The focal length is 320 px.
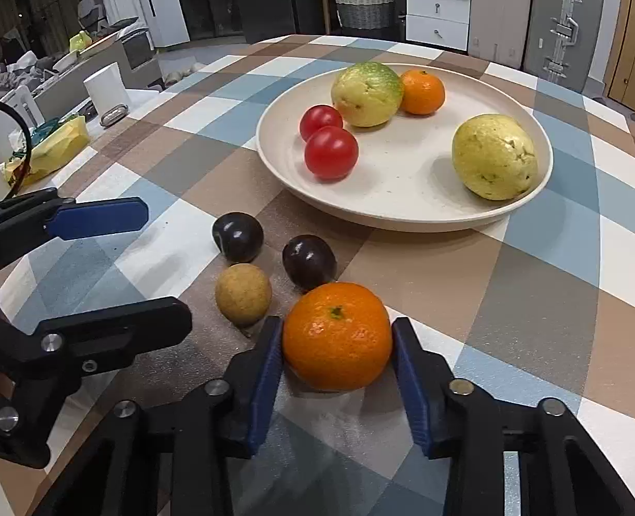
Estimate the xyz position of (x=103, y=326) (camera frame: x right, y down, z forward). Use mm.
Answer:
(-69, 22, 84)

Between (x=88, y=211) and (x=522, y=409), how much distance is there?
0.207 meters

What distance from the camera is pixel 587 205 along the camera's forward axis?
0.142m

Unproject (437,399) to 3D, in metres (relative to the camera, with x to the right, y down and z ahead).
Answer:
(0.030, 0.036, 0.072)

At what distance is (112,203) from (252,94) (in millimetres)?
196

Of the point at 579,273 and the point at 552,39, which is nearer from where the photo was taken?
the point at 579,273

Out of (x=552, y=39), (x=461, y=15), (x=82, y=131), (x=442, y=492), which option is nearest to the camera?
(x=442, y=492)

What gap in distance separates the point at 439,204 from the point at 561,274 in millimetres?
75

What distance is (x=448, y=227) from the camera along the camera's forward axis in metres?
0.126

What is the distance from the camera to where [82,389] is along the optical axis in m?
0.121

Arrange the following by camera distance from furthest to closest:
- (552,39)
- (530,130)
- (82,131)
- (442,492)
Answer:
(552,39) → (82,131) → (530,130) → (442,492)

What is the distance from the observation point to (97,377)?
0.125 meters

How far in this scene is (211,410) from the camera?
69mm

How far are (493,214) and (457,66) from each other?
26.3cm

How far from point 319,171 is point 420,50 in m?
0.285

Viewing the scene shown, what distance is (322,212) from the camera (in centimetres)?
16.8

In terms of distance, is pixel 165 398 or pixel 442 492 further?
pixel 165 398

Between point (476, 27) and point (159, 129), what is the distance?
1.513m

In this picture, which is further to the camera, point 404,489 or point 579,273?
point 579,273

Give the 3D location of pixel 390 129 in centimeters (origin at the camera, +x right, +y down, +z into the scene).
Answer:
(5.0, -8.9, 20.5)

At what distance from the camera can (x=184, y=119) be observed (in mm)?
276

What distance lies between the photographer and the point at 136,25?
1.078 m

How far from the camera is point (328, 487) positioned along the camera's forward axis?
8.9cm
